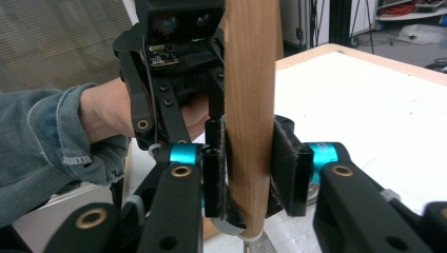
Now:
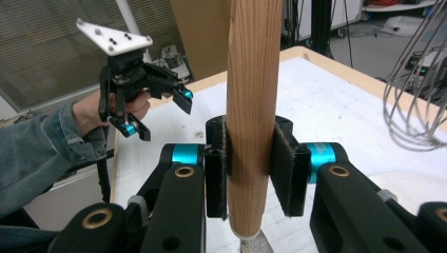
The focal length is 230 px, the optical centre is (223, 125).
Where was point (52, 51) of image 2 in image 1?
[62, 64]
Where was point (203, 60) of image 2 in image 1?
hidden
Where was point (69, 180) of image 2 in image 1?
[71, 194]
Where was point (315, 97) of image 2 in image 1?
[370, 91]
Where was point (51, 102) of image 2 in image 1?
hidden
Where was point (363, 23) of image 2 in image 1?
[376, 33]
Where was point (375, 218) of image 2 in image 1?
on the gripper
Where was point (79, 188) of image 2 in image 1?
[84, 203]
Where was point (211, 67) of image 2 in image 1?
hidden
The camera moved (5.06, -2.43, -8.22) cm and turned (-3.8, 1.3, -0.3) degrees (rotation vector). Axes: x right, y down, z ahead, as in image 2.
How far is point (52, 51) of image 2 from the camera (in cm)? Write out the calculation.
Same point in image 1: (62, 64)
Lens distortion: small
With the camera's turn undone = (62, 64) rotated by (3.8, -1.3, 0.3) degrees = (51, 45)
Parallax in y = 45 - 51 = -6 px, too small to triangulate
Estimated depth ≈ 221.4 cm
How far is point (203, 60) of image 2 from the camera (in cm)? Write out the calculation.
Same point in image 1: hidden, so can't triangulate
Estimated depth ≈ 191.5 cm
